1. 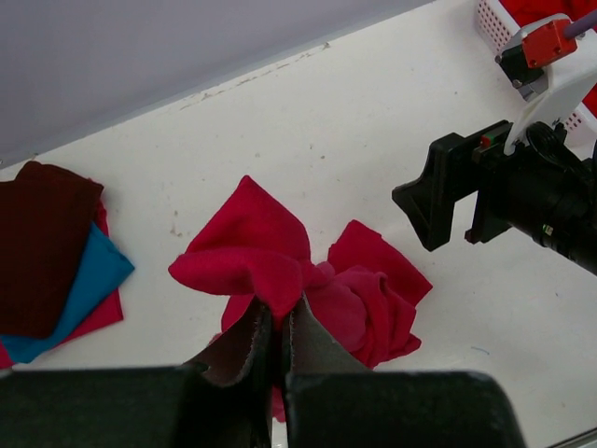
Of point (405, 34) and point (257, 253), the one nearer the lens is point (257, 253).
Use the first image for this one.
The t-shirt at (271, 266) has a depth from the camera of 12.4 centimetres.
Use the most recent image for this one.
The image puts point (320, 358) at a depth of 7.6 centimetres.
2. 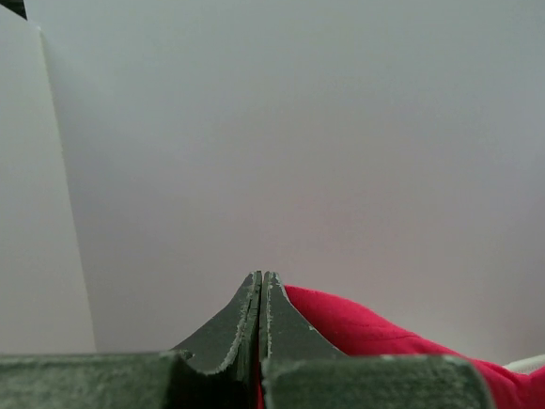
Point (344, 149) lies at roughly 79.1 centimetres from the camera.
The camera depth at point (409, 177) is 82.1 centimetres.
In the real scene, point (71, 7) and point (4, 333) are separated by 56.2 centimetres, point to point.
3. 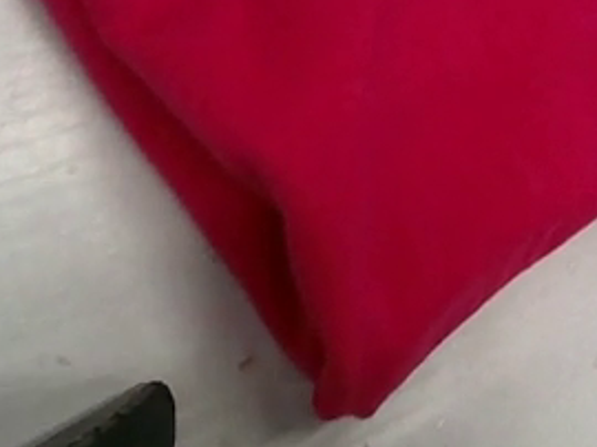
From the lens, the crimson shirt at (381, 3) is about 18.3 centimetres away.
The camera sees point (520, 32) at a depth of 19.9 centimetres.
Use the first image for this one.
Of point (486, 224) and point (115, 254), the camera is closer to point (486, 224).
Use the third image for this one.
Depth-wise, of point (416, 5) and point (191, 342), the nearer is point (191, 342).
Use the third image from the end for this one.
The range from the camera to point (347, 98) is 61.9 centimetres.
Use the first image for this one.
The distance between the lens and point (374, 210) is 56.5 centimetres.
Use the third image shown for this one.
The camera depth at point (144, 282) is 15.8 centimetres.
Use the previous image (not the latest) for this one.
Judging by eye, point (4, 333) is 49.4 centimetres from the camera.
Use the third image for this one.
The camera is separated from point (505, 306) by 19.4 centimetres.
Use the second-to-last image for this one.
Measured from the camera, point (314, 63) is 75.4 centimetres away.
